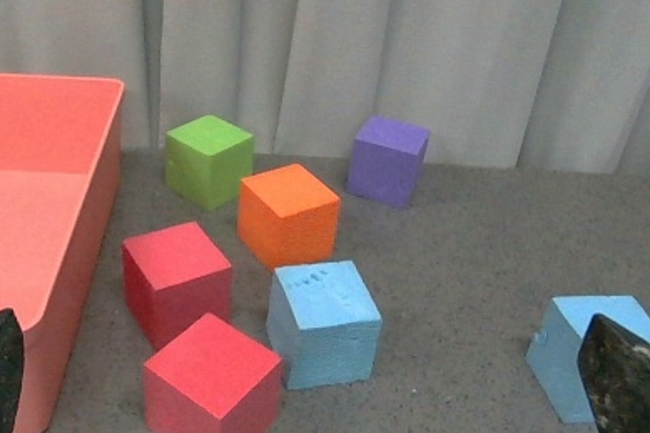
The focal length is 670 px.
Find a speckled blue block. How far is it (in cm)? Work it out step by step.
Pixel: (323, 321)
Edge pixels: (318, 264), (330, 383)
Size in the image = sqrt((330 - 318)^2 + (383 - 264)^2) = 120 px
Real size: about 8.0 cm
Distance from the camera = focal length * real size / size in the image = 670 * 8.0 / 120 = 44.7 cm
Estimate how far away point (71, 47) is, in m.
0.675
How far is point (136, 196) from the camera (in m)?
0.641
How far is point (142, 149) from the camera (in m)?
0.716
